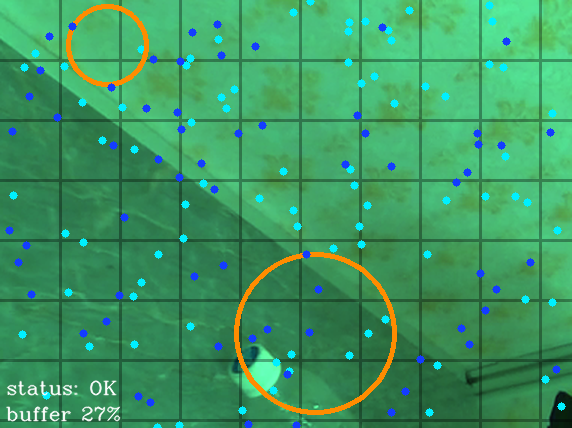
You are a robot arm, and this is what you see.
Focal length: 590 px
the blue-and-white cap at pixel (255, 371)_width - 33 mm
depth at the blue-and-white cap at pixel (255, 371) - 391 mm
